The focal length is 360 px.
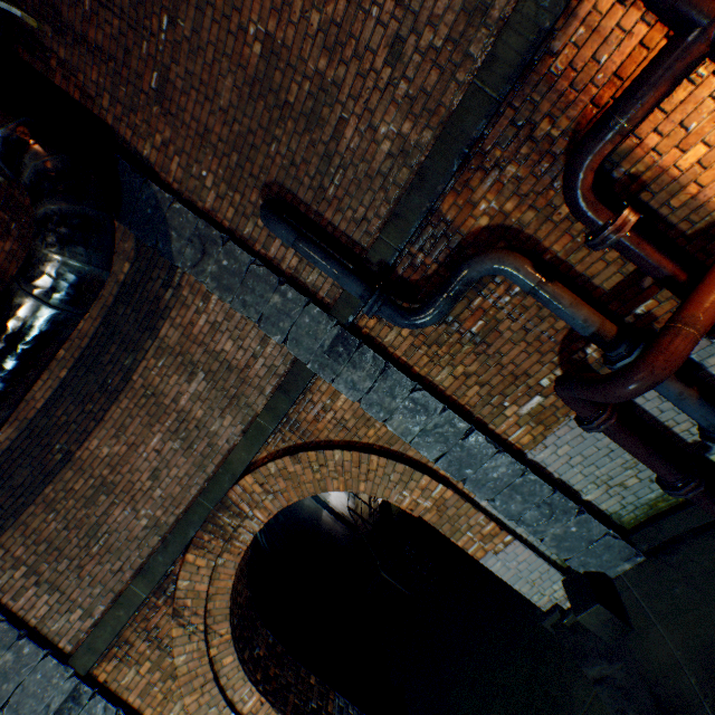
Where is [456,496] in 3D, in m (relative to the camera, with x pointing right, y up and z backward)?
(1.21, -1.71, -4.39)

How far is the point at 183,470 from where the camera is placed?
4895 millimetres

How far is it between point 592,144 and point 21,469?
7182 millimetres

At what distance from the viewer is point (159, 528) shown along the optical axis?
488 cm

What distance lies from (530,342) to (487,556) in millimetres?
2965

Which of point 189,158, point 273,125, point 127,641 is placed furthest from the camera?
point 127,641

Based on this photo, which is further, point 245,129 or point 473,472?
point 473,472

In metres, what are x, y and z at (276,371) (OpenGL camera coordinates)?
(-1.04, -0.18, -4.57)

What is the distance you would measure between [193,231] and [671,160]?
4353 mm

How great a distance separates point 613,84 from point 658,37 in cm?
28

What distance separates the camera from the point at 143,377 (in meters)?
4.84

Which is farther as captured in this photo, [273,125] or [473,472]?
[473,472]

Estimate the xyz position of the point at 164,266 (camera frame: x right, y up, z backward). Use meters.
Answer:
(-2.43, 1.15, -4.51)

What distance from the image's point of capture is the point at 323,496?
41.9ft

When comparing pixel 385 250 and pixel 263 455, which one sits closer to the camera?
pixel 385 250

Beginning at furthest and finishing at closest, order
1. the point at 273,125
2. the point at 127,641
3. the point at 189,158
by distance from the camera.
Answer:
the point at 127,641 > the point at 189,158 > the point at 273,125

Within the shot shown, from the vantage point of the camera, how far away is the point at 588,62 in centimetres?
240

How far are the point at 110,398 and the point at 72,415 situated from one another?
0.58 m

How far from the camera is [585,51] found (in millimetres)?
2379

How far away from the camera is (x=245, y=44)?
3.27 metres

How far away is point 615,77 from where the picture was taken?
2.39 m

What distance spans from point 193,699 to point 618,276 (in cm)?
675

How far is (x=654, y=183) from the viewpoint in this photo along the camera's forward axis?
8.58 feet
